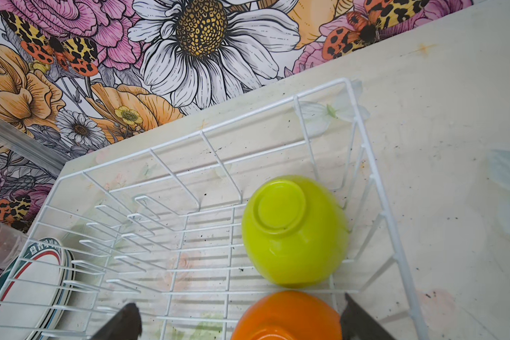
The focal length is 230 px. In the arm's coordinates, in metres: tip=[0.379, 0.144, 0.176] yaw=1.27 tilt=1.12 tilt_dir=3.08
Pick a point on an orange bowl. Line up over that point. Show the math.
Orange bowl: at (288, 337)
Going straight down, the gripper lands at: (294, 330)
Error right in the image ≈ -0.004 m
Error up in the image ≈ -0.003 m
Image right, in the arm's axes = (cos(yaw), sin(yaw)) = (cos(1.27), sin(1.27)) = (0.296, 0.955)
Image up, in the arm's axes = (-sin(yaw), cos(yaw)) = (-0.955, 0.296)
Move = error right × image right + error up × image up = -0.004 × (0.296, 0.955) + (-0.003) × (-0.955, 0.296) = (0.002, -0.005) m
Goal = tip + move = (0.379, 0.144) + (0.002, -0.005) = (0.381, 0.139) m
Length of the move = √(0.002² + (-0.005)²) = 0.005 m
Lined up before moving (within 0.02 m)? 0.005 < 0.02, so yes
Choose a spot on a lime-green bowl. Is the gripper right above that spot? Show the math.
Lime-green bowl: at (295, 229)
Going straight down, the gripper lands at: (294, 330)
Error right in the image ≈ 0.010 m
Error up in the image ≈ 0.069 m
Image right, in the arm's axes = (cos(yaw), sin(yaw)) = (cos(1.27), sin(1.27)) = (0.296, 0.955)
Image up, in the arm's axes = (-sin(yaw), cos(yaw)) = (-0.955, 0.296)
Move = error right × image right + error up × image up = 0.010 × (0.296, 0.955) + 0.069 × (-0.955, 0.296) = (-0.063, 0.030) m
Goal = tip + move = (0.379, 0.144) + (-0.063, 0.030) = (0.316, 0.174) m
Length of the move = √((-0.063)² + 0.030²) = 0.070 m
Lined up (within 0.02 m)? 0.070 ≥ 0.02, so no
